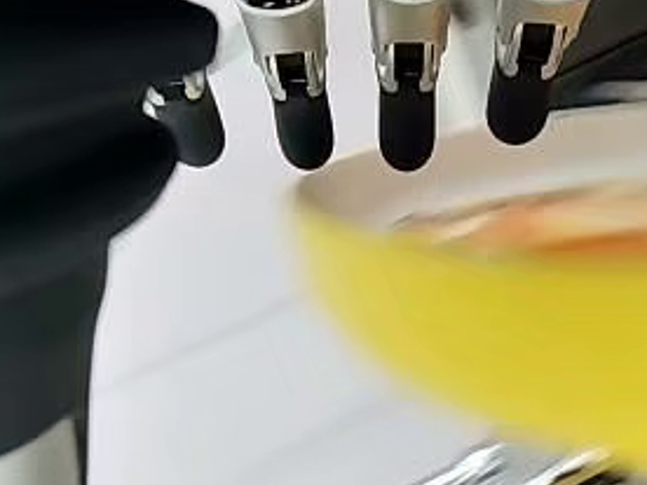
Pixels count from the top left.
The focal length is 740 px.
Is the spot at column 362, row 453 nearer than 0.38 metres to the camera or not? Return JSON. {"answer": false}
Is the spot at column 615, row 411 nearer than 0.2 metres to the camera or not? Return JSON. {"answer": true}
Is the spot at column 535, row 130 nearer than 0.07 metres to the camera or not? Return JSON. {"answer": false}
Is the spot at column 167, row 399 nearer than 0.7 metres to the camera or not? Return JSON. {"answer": true}
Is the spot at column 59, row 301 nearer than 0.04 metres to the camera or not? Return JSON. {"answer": false}
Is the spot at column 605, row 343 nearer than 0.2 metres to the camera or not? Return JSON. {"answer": true}
